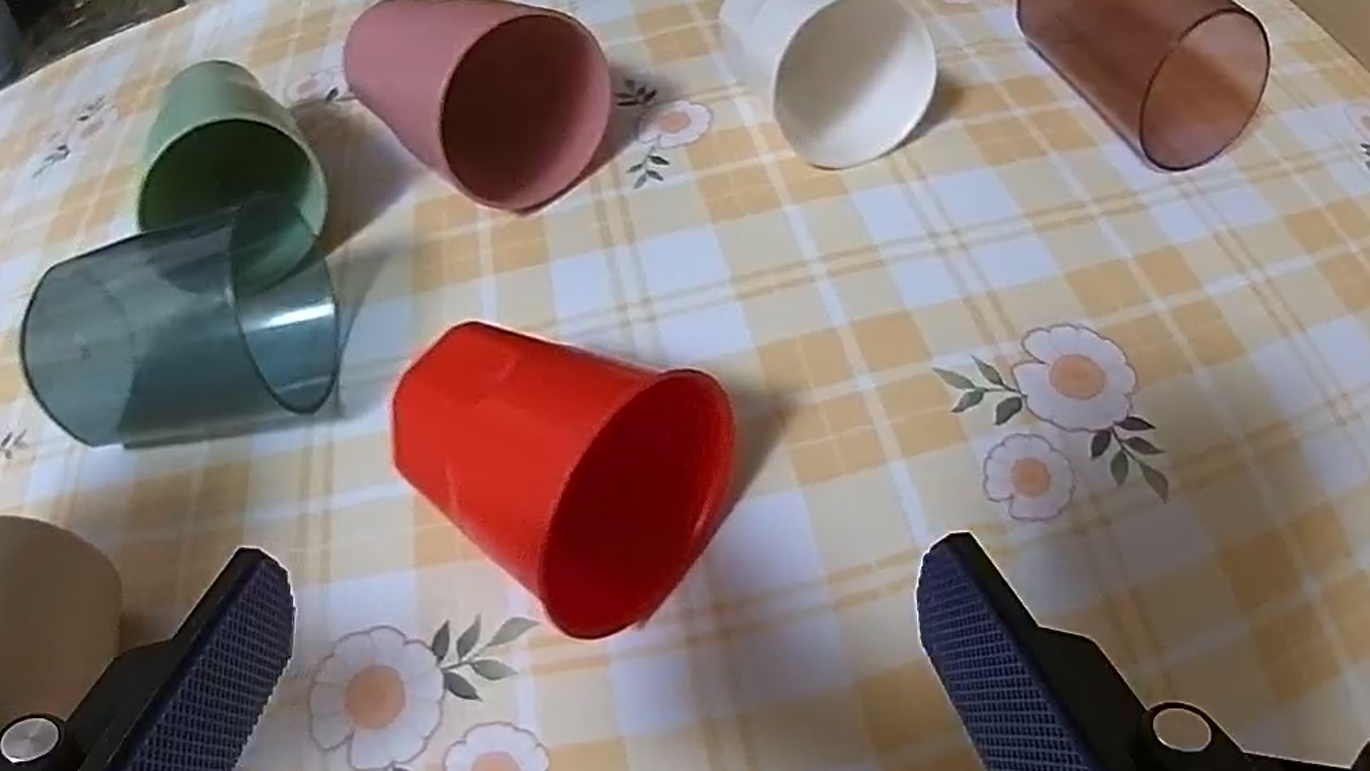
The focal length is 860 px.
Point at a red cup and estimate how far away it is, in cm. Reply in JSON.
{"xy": [638, 492], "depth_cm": 21.5}
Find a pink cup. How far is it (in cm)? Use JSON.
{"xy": [491, 90], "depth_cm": 32.7}
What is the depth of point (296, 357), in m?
0.276
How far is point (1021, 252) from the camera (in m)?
0.255
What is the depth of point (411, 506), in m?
0.238
